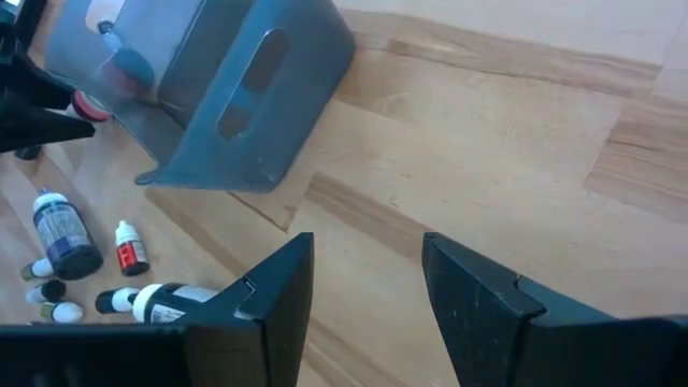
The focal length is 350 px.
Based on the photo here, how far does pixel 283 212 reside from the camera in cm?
22.1

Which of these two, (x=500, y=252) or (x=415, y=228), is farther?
(x=415, y=228)

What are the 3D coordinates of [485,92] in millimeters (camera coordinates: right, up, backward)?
(70, 48, -171)

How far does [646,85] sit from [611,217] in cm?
5.5

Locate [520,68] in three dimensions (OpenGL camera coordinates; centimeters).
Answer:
(8.4, 5.8, -16.4)

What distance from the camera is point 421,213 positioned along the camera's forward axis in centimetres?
17.6

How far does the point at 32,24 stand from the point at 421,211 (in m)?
0.642

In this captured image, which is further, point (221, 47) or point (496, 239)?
point (221, 47)

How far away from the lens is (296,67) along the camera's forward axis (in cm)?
18.0

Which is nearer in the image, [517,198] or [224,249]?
[517,198]

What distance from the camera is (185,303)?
0.207 meters

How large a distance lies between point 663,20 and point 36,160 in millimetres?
584

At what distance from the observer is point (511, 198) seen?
0.156 m

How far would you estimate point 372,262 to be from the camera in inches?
7.27

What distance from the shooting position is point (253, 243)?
0.752 feet

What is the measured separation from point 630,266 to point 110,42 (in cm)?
36.8

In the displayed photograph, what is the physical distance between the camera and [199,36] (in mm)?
299

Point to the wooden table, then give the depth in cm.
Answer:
(516, 161), 15.8 cm
